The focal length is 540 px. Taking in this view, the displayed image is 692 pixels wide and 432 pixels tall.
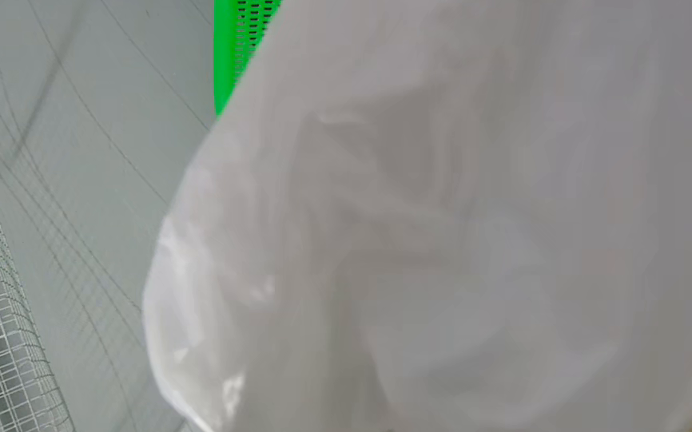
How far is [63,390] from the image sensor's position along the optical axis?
0.613 m

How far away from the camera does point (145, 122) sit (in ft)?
2.332

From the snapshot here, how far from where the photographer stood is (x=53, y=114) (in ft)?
2.197

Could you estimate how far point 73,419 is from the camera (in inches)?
24.02

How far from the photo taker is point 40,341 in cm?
61.5

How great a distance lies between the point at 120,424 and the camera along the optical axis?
630 millimetres

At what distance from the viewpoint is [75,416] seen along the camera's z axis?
0.613 meters

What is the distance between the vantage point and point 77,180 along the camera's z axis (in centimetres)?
66.4
